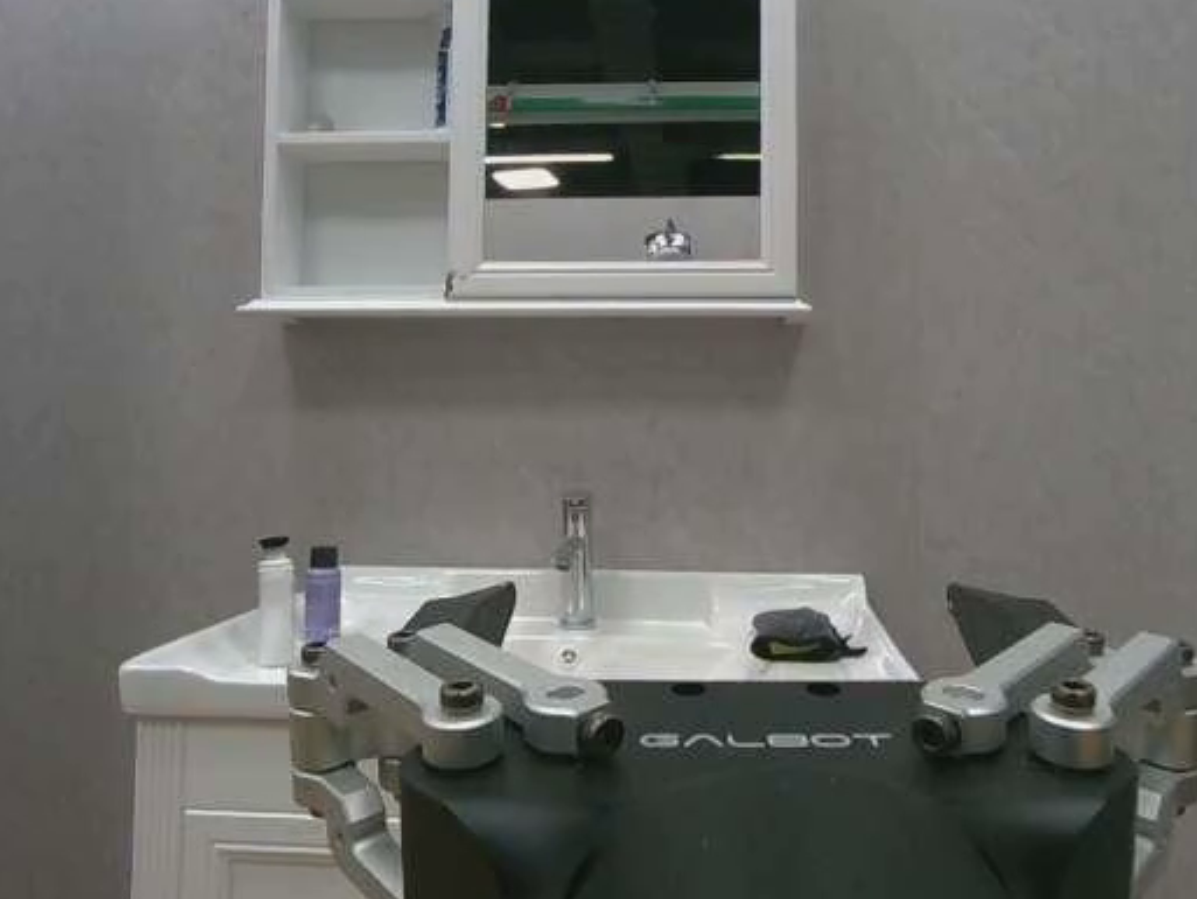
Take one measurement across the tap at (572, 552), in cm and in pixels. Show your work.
Physical size ≈ 18.6 cm
Edges: (569, 493), (576, 626)
Size in pixels = √((576 - 569)² + (626 - 493)²) = 133 px
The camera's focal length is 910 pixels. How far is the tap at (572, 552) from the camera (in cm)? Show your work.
Depth = focal length × physical size / size in pixels = 910 × 18.6 / 133 = 127.3 cm
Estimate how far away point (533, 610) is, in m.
1.302
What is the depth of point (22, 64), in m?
1.413
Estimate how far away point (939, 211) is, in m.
1.325
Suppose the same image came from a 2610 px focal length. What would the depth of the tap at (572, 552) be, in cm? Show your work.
Depth = focal length × physical size / size in pixels = 2610 × 18.6 / 133 = 365.0 cm
